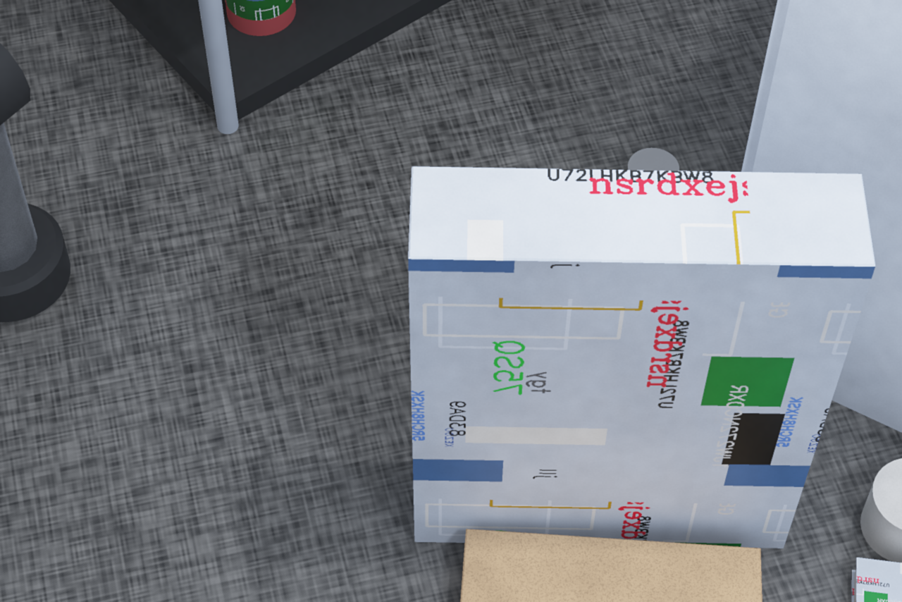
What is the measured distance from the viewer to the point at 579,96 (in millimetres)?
1240

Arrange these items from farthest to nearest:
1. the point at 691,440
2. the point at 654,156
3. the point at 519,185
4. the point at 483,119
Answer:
the point at 483,119
the point at 654,156
the point at 691,440
the point at 519,185

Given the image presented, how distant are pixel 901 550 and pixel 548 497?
205 mm

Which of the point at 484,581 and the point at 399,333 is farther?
the point at 399,333

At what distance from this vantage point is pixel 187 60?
1.23 m

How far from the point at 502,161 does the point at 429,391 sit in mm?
330

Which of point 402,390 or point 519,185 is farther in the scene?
point 402,390

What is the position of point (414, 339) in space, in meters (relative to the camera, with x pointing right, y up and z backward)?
(-0.018, -0.018, -0.872)

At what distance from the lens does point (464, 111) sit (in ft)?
4.04

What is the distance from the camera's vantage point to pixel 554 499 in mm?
996

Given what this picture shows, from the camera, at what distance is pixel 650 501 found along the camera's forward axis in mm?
996

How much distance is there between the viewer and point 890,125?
904 millimetres

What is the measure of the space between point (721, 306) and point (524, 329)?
9.4 cm

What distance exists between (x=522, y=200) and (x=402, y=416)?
0.28 meters

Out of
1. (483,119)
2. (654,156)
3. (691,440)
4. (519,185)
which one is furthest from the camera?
(483,119)

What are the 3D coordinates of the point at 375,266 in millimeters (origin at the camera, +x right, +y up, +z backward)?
(-48, 22, -1154)

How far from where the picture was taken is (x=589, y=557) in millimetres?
1003

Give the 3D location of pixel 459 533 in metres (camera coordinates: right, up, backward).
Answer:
(0.005, -0.132, -1.030)

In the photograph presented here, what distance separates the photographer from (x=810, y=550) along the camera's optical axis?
1.04m

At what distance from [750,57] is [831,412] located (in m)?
0.29

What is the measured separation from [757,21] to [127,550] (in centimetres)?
58.2

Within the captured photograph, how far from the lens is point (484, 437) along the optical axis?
944mm
